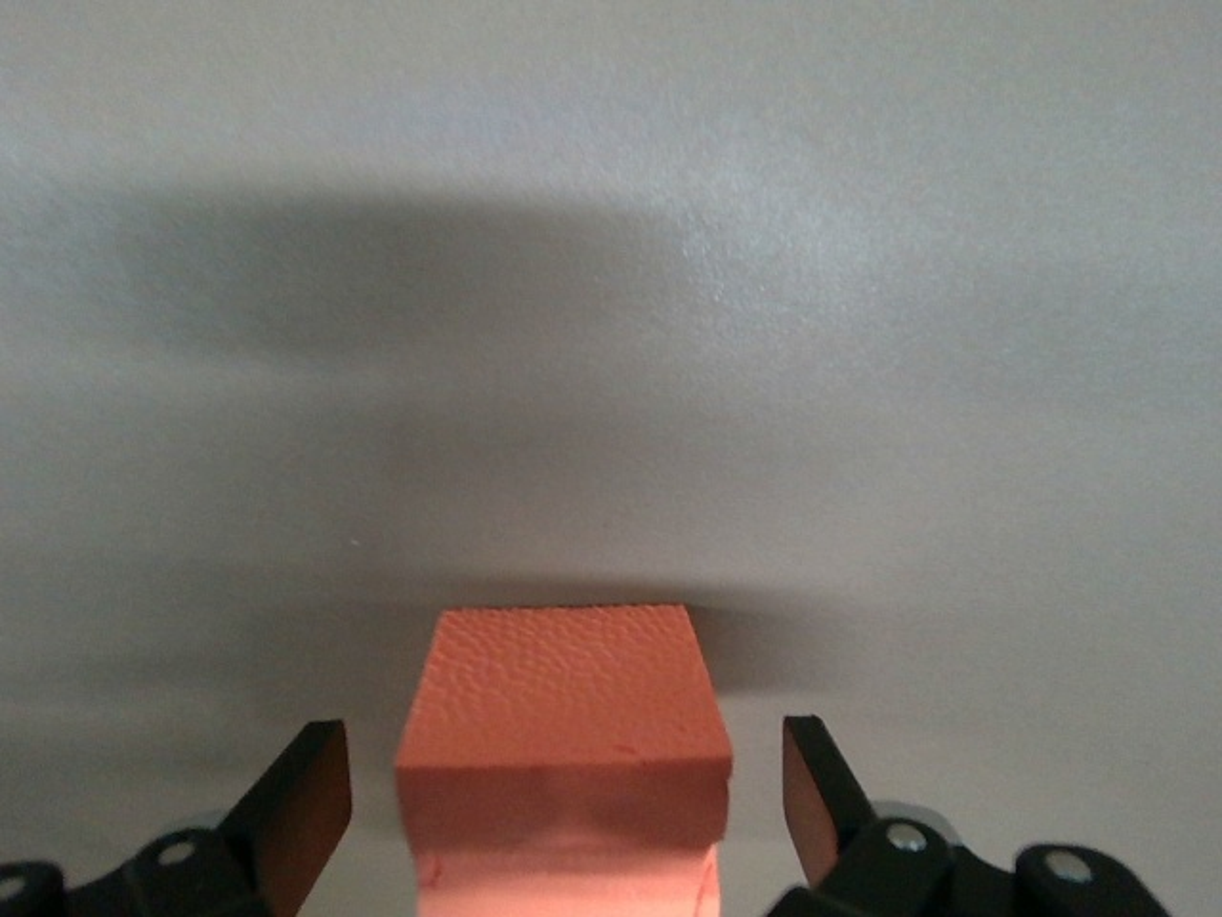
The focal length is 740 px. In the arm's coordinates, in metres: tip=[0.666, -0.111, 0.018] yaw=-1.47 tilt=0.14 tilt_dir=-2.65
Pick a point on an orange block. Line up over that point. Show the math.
Orange block: at (566, 738)
Where the gripper would land: (567, 730)
Offset right in the picture ~ 0.001 m
Offset up in the picture ~ 0.016 m
Picture right, in the arm's axes = (cos(yaw), sin(yaw)) = (cos(-1.47), sin(-1.47)) = (0.101, -0.995)
Picture up, in the arm's axes = (-sin(yaw), cos(yaw)) = (0.995, 0.101)
Move = offset right * picture right + offset up * picture up = 0.001 * (0.101, -0.995) + 0.016 * (0.995, 0.101) = (0.016, 0.001) m
Target = tip + move = (0.666, -0.111) + (0.016, 0.001) = (0.682, -0.110) m
Length of the move = sqrt(0.016**2 + 0.001**2) = 0.016 m
Lined up before moving (within 0.02 m)? 0.016 < 0.02, so yes
